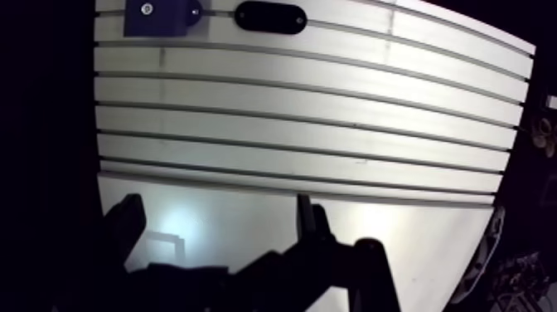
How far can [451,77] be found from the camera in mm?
466

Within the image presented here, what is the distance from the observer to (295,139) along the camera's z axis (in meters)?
0.51

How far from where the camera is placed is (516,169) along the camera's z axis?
1661 mm

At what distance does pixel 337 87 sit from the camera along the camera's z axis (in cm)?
47.4

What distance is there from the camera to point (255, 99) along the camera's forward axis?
0.48m

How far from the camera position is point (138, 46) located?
1.442 ft

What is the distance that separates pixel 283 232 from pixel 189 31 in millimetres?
374

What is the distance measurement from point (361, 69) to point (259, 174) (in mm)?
239

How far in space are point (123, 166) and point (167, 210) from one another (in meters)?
0.11

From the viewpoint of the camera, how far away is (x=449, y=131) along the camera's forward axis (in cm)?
50.5

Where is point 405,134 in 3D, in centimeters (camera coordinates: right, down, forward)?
(22.3, -5.1, 51.0)

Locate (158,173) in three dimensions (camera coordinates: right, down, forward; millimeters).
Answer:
(-201, 14, 523)

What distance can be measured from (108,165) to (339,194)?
415mm

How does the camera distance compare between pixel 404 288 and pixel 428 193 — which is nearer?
pixel 428 193

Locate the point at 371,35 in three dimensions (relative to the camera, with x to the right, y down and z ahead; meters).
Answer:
(0.149, -0.200, 0.447)

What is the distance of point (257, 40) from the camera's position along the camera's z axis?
44.3 centimetres

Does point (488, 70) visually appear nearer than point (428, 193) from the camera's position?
Yes

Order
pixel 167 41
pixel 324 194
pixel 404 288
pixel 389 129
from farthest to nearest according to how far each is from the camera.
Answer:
pixel 404 288 → pixel 324 194 → pixel 389 129 → pixel 167 41

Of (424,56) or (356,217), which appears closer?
(424,56)

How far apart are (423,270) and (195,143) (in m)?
0.54

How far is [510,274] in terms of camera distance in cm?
183.4

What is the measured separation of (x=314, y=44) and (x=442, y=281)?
23.42 inches

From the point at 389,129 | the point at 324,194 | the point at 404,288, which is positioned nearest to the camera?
the point at 389,129
